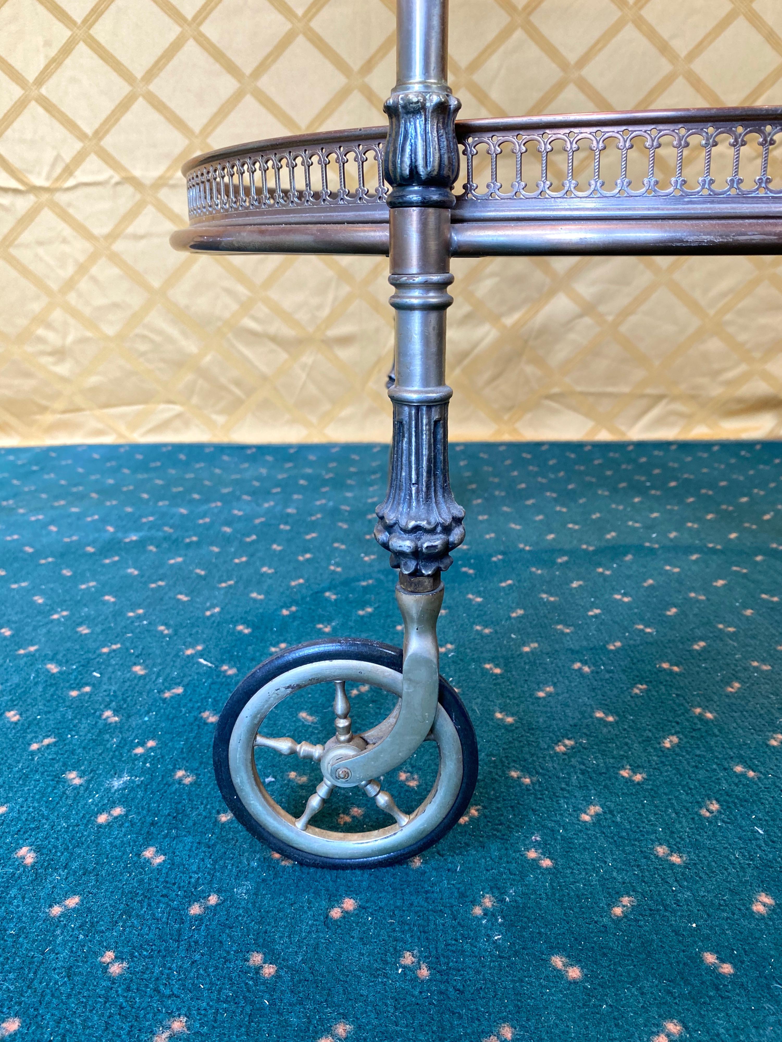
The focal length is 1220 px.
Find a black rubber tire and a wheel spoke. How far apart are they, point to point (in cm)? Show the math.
Black rubber tire: at (306, 658), depth ≈ 56.2 cm
Wheel spoke: at (290, 747), depth ≈ 57.5 cm
Gap across the image ≈ 4.4 cm
Depth gap = 57.5 - 56.2 = 1.3 cm
Total distance = sqrt(gap across the image^2 + depth gap^2) = sqrt(4.4^2 + 1.3^2) = 4.6 cm
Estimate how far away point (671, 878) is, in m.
0.593
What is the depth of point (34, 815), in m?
0.642
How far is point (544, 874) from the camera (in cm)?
59.7
